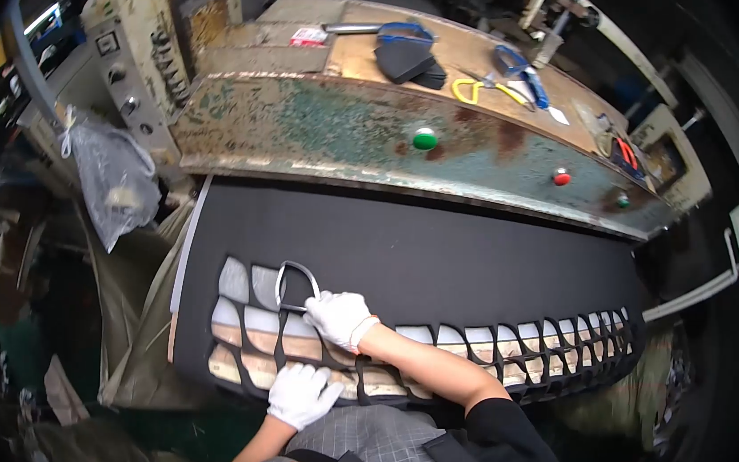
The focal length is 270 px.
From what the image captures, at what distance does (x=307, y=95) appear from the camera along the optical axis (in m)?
0.365

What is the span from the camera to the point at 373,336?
0.410 metres

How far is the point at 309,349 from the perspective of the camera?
48.8cm

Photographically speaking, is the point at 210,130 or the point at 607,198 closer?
the point at 210,130

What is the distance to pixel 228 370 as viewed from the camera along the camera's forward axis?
414 mm

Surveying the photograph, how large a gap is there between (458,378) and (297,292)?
1.033ft

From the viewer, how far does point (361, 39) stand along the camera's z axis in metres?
0.438

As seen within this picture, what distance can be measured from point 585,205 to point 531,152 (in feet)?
1.105

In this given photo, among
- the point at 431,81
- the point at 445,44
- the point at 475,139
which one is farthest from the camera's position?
the point at 445,44

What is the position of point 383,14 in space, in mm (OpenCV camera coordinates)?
(36, -539, 521)

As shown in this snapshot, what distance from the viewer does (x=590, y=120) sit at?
526 mm

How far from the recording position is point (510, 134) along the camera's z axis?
41.3 centimetres

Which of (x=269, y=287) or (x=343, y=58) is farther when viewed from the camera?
(x=269, y=287)

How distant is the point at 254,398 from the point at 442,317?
399mm

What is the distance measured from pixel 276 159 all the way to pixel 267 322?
31.6 cm

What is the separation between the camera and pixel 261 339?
47.4 cm

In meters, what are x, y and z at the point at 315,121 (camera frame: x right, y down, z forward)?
(-0.088, -0.180, 0.414)

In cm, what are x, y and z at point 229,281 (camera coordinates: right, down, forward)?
(-27.8, 10.0, 48.7)

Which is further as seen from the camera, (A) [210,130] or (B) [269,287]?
(B) [269,287]

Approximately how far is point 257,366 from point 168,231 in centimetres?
42.0

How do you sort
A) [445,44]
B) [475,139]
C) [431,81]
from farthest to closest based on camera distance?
[445,44] > [475,139] > [431,81]

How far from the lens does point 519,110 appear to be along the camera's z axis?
1.435 ft

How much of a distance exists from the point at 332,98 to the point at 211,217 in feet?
1.156
